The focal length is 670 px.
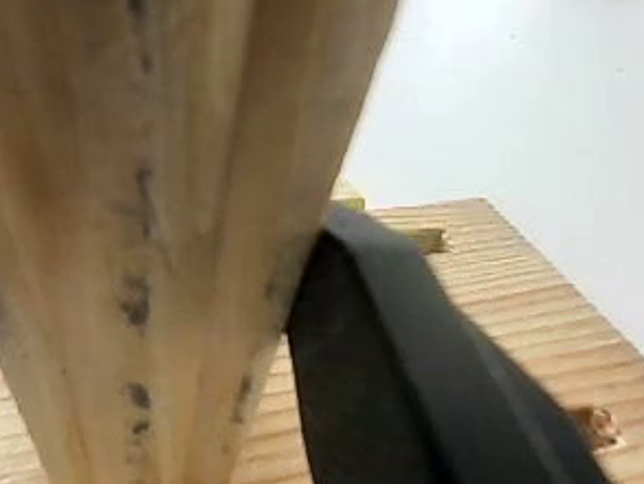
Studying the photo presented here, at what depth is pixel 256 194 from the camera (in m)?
0.066

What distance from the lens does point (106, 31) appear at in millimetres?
48

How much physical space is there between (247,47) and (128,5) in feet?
0.035

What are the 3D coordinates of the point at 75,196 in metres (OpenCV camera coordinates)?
(-0.023, -0.004, 0.060)

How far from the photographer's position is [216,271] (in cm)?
7.2

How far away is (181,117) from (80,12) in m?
0.013

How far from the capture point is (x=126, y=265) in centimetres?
6.7

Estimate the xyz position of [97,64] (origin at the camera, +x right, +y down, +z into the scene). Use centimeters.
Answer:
(-1.8, -1.4, 5.0)

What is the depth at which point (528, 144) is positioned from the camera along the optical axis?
1.303ft

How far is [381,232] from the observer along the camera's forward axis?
0.269ft

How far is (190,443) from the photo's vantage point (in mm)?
103

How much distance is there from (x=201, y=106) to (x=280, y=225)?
0.062 feet

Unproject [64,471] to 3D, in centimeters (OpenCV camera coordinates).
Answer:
(-4.2, 3.9, 10.9)

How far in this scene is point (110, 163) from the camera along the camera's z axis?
5.8cm

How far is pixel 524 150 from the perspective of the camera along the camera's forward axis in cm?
39.3

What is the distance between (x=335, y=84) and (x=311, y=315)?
0.034 metres

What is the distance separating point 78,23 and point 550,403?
0.053m
